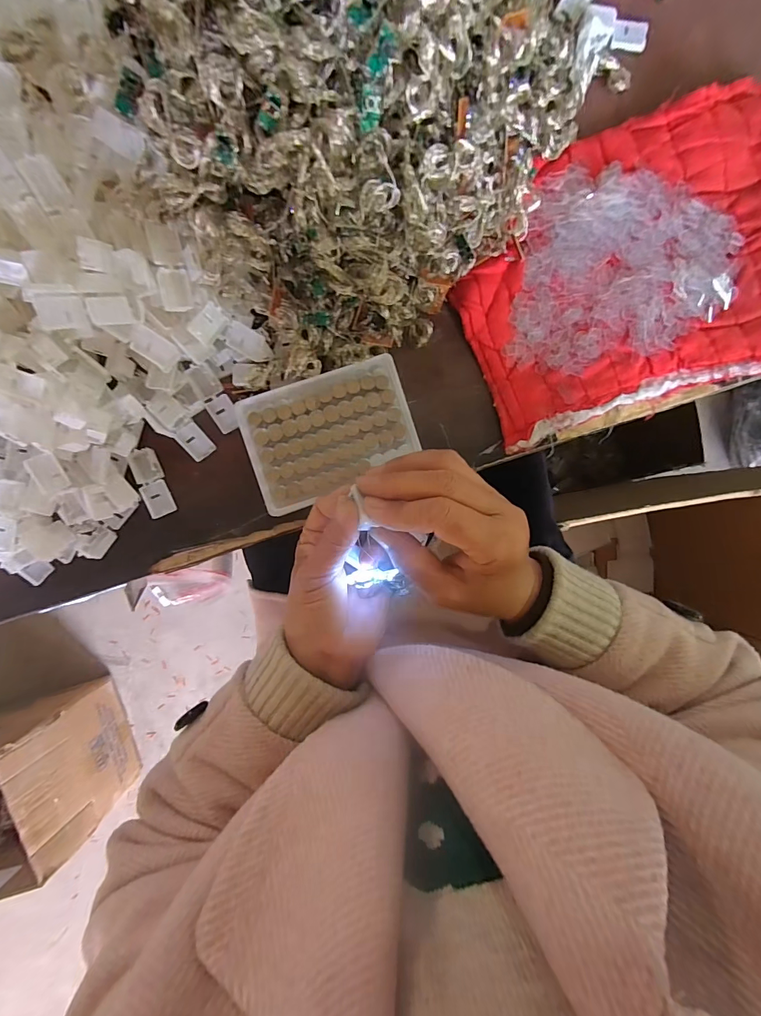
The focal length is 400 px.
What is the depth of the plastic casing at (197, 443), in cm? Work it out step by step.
Opposite edges: (181, 426), (209, 456)
Physical size: about 3.3 cm
Size in the image = sqrt((209 - 181)^2 + (456 - 426)^2) = 41 px
Depth = focal length * physical size / size in the image = 400 * 3.3 / 41 = 32.2 cm
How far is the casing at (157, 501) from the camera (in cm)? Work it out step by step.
Opposite edges: (149, 481), (165, 516)
Physical size: about 3.1 cm
Size in the image = sqrt((165 - 149)^2 + (516 - 481)^2) = 38 px
Depth = focal length * physical size / size in the image = 400 * 3.1 / 38 = 32.6 cm
